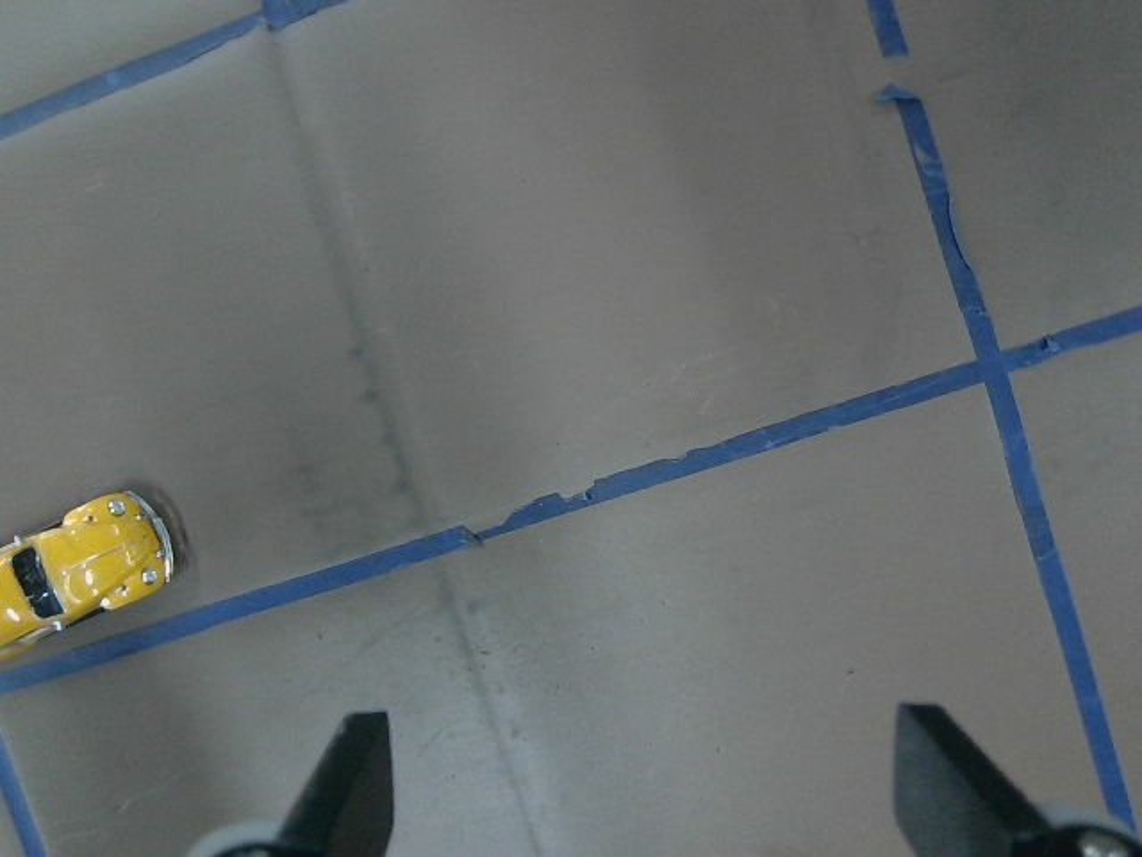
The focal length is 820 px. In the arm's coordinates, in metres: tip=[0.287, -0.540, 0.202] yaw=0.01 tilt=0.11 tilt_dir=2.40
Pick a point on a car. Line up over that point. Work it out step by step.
Car: at (104, 557)
Where the gripper would land: (641, 551)
Error right in the picture ~ -0.227 m
Error up in the picture ~ 0.004 m
Picture right, in the arm's axes = (cos(yaw), sin(yaw)) = (cos(0.01), sin(0.01)) = (1.000, 0.010)
Picture up, in the arm's axes = (-sin(yaw), cos(yaw)) = (-0.010, 1.000)
Move = error right * picture right + error up * picture up = -0.227 * (1.000, 0.010) + 0.004 * (-0.010, 1.000) = (-0.227, 0.002) m
Target = tip + move = (0.287, -0.540) + (-0.227, 0.002) = (0.060, -0.538) m
Distance to move = sqrt((-0.227)**2 + 0.002**2) = 0.227 m
Lined up already (within 0.02 m)? 0.227 >= 0.02, so no
